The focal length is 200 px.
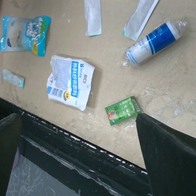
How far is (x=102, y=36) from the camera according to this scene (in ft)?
1.283

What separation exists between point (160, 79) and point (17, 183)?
449mm

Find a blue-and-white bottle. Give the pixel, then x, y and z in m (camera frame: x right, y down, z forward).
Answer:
[154, 42], at (0.083, -0.084, 0.310)

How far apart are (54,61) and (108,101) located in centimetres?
14.8

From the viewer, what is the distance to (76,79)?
40.0 cm

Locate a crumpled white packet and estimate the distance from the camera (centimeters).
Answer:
(71,81), 40.6 centimeters

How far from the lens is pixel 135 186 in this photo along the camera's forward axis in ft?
1.198

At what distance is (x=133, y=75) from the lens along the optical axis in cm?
36.4

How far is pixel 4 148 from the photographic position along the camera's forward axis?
0.112 m

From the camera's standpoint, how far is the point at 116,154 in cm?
38.6

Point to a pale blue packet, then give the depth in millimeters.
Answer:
(24, 33), 471 millimeters

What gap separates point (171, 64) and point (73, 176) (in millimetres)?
293

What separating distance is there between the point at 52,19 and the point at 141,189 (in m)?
0.393

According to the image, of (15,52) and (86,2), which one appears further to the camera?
(15,52)

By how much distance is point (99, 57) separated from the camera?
395 millimetres

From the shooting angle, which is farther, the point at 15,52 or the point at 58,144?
the point at 15,52

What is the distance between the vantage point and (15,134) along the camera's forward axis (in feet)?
0.435

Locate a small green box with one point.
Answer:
(122, 110)

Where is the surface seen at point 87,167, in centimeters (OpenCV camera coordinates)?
(-2.3, 14.3, 41.3)

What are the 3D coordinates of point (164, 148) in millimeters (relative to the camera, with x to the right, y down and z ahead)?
(33, 25, 105)

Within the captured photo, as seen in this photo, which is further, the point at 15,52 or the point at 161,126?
the point at 15,52
